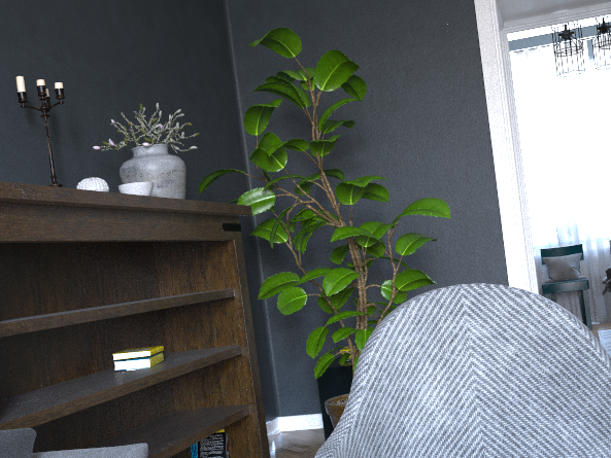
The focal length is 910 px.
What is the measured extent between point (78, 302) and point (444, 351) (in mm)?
1787

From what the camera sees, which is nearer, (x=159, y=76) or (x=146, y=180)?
(x=146, y=180)

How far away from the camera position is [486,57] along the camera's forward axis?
4764 millimetres

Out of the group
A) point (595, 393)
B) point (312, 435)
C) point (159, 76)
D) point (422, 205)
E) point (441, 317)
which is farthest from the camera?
point (312, 435)

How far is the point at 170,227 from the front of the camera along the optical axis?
10.1 ft

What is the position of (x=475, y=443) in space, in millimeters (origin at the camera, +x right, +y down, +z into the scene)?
(324, 408, 1712)

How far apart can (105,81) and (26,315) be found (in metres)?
1.20

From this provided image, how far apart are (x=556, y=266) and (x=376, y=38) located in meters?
4.53

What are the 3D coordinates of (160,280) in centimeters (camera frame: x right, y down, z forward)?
(-60, 21, 379)

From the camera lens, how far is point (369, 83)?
4975 millimetres

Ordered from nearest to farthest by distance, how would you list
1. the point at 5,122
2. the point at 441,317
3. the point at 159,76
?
the point at 441,317 < the point at 5,122 < the point at 159,76

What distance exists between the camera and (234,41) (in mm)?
5198

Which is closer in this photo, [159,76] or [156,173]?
[156,173]

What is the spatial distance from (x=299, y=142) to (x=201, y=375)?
1041 mm

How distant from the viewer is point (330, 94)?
5039 mm

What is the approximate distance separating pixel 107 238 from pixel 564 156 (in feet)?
23.4

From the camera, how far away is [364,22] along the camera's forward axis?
4986mm

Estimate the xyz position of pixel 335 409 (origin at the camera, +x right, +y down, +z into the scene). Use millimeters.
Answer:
(125, 751, 3764)

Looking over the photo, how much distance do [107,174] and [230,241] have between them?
0.54 metres

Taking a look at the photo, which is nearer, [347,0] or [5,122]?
[5,122]

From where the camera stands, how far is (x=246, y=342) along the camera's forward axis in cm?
362

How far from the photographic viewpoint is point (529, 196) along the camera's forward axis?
9.15m

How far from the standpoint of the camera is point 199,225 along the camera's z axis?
3.32 m
